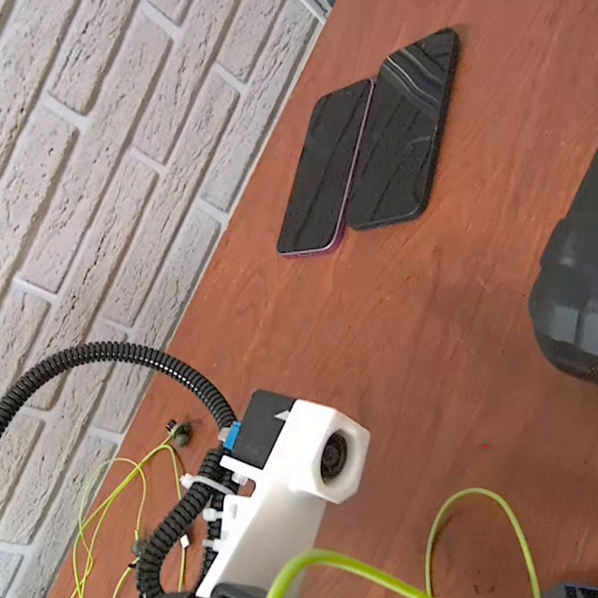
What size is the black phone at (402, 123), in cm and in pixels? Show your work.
Actual span ~ 14.9 cm
Opposite edges: (383, 225), (419, 40)
Apparent span = sqrt((419 - 383)**2 + (225 - 40)**2) = 188 px
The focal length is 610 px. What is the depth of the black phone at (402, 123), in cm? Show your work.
Depth = focal length * actual span / apparent span = 610 * 14.9 / 188 = 48.3 cm
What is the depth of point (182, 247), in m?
0.671
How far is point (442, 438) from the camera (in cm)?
35.1
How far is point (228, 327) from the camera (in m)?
0.552
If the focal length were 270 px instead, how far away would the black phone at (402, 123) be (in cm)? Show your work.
Depth = focal length * actual span / apparent span = 270 * 14.9 / 188 = 21.4 cm
